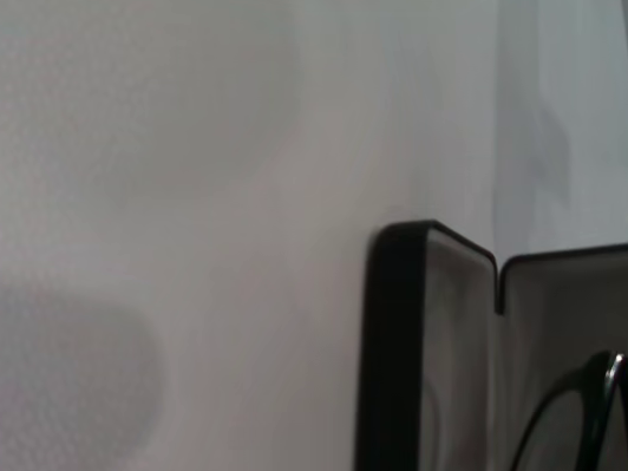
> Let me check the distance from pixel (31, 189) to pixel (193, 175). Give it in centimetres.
3.3 cm
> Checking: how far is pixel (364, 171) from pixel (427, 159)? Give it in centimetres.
4.3 cm
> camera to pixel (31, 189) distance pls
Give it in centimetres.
9.3 cm
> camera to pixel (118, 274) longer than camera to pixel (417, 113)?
no
